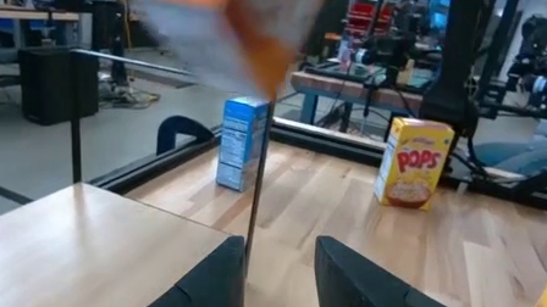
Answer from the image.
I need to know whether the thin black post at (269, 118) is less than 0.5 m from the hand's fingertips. yes
